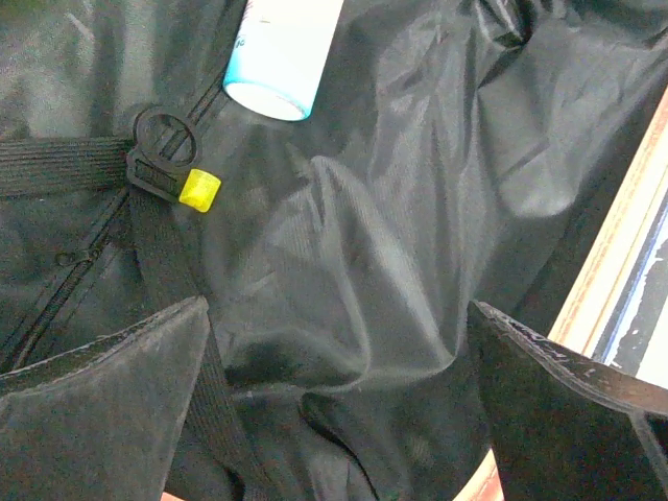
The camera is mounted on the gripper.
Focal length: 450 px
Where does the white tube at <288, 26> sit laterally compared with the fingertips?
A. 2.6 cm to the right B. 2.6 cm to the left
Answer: B. 2.6 cm to the left
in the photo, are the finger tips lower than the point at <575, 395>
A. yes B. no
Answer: B. no
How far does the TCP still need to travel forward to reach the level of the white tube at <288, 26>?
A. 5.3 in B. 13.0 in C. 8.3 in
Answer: A. 5.3 in
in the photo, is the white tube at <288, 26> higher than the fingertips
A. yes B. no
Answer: A. yes
